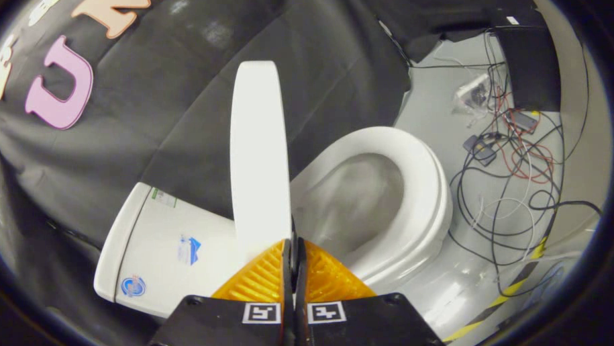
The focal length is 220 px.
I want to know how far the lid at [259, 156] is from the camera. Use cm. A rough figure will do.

The depth is 13 cm.

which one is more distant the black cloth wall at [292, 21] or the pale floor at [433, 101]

Farther: the pale floor

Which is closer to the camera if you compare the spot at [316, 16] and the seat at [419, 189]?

It's the seat at [419, 189].

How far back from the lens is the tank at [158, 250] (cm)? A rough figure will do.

Roughly 31 cm.

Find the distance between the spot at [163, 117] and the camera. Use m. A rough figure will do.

About 0.52 m.

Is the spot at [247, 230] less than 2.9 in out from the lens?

no

